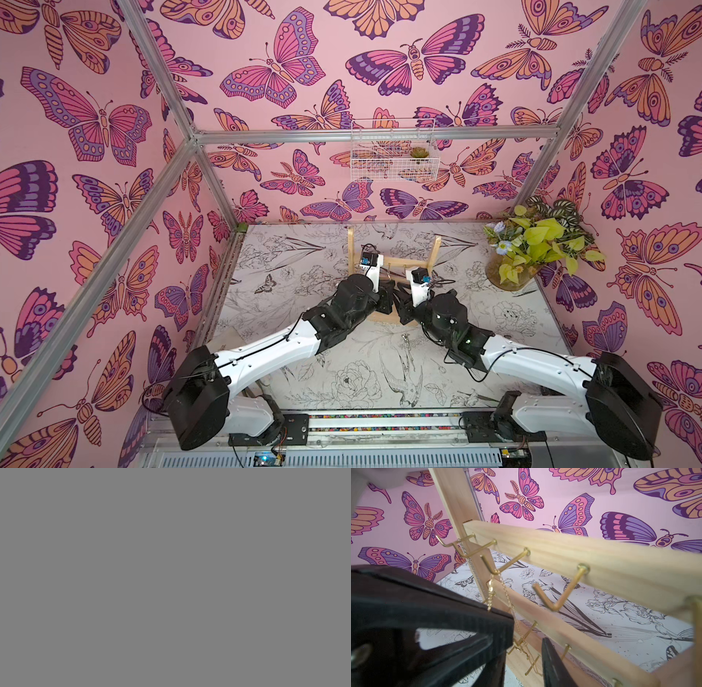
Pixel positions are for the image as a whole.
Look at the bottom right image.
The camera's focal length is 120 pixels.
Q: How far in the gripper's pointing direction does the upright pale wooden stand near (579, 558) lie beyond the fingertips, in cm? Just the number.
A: 0.5
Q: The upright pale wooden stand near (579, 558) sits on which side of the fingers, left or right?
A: right
